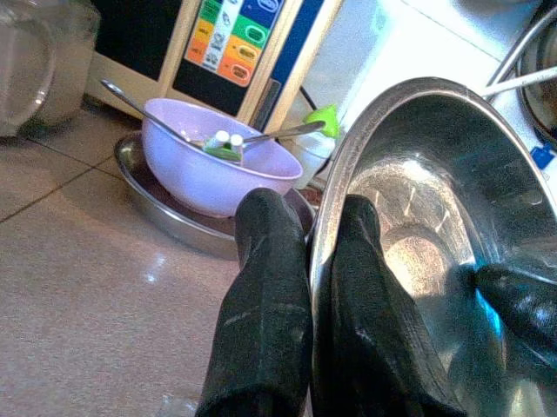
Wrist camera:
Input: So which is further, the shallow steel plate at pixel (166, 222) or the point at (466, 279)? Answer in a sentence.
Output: Of the shallow steel plate at pixel (166, 222) and the point at (466, 279), the one sitting further away is the shallow steel plate at pixel (166, 222).
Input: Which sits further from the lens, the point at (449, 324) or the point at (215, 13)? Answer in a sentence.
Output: Of the point at (215, 13) and the point at (449, 324), the one farther from the camera is the point at (215, 13).
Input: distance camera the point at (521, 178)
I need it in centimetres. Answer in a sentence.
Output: From the lens, the point at (521, 178) is about 16.3 cm away.
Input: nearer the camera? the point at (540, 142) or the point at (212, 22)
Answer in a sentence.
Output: Measured from the camera, the closer of the point at (540, 142) and the point at (212, 22) is the point at (212, 22).
